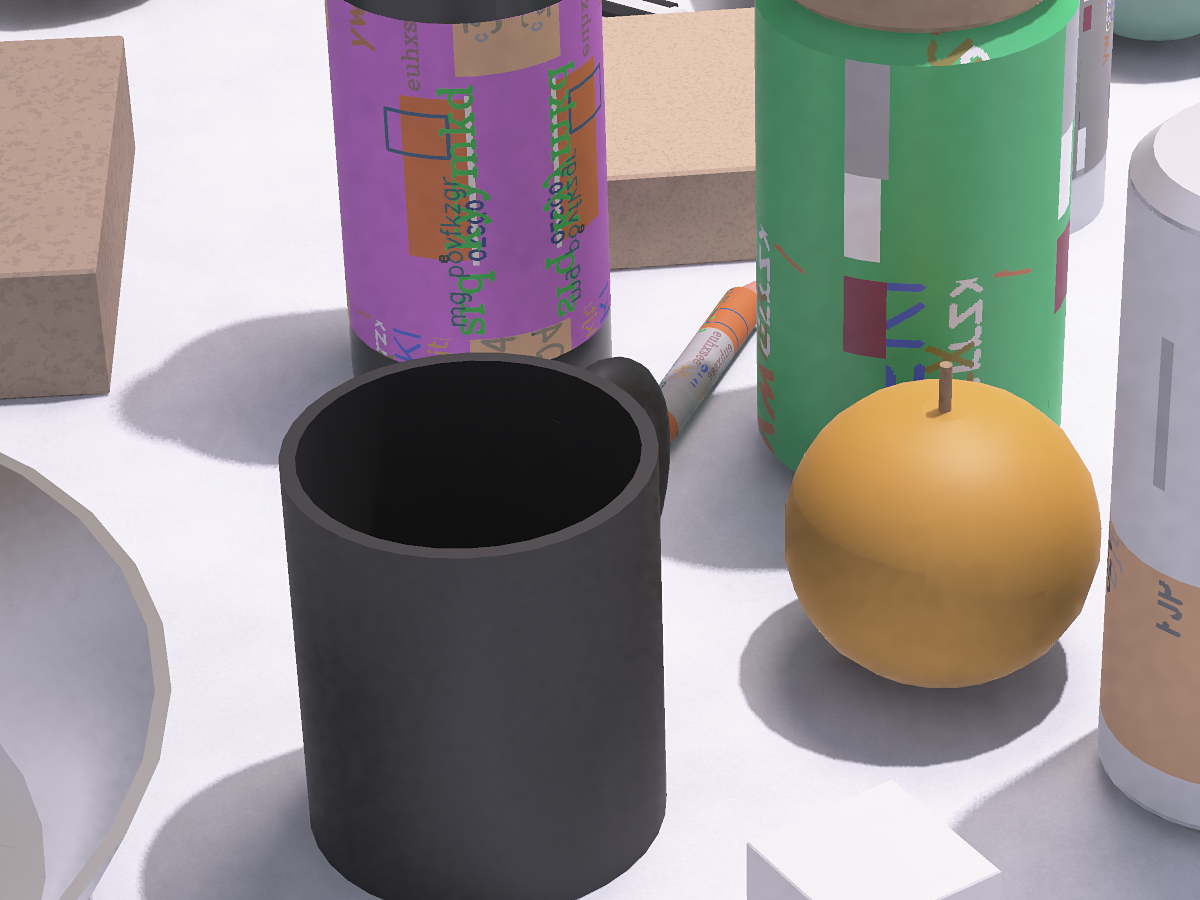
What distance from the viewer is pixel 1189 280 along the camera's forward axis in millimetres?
644

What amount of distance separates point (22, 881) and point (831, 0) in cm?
23.2

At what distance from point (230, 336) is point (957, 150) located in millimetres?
201

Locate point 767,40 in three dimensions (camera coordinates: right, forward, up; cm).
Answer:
(3.4, 76.0, 8.3)

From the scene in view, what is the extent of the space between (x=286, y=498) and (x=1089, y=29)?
11.20 inches

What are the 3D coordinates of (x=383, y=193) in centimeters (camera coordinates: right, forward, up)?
(-4.7, 80.9, 5.5)

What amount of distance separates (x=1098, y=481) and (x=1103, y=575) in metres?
0.04

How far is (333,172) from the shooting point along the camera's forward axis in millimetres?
937

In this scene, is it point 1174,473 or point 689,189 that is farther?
point 689,189

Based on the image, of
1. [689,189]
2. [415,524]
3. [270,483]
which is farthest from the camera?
[689,189]

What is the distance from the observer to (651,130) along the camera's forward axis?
89.7 centimetres

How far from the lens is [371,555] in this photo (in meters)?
0.66

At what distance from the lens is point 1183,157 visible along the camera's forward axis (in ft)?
2.14

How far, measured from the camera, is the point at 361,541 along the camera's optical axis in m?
0.66

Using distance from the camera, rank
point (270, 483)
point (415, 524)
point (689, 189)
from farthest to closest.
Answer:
point (689, 189)
point (270, 483)
point (415, 524)

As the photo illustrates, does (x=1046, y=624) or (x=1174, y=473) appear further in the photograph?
(x=1046, y=624)

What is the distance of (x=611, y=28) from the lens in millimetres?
943

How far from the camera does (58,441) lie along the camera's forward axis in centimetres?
83.5

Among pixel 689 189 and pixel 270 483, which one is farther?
pixel 689 189

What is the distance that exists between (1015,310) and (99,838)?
0.23 metres

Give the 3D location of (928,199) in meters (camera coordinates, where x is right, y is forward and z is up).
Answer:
(0.066, 0.756, 0.050)

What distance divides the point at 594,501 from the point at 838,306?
90 mm

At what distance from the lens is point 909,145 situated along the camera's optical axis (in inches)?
29.50
